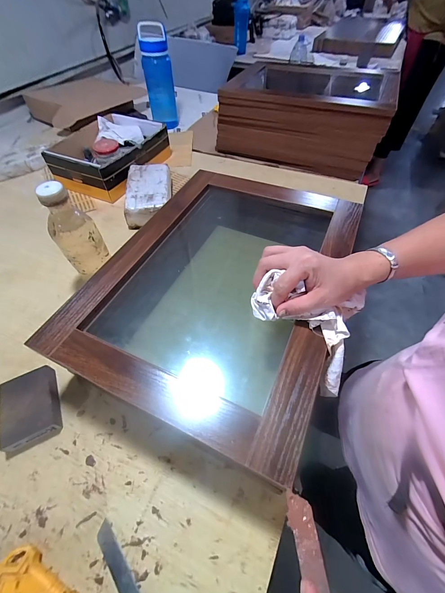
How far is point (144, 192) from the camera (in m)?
0.646
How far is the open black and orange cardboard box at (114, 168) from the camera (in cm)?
77.3
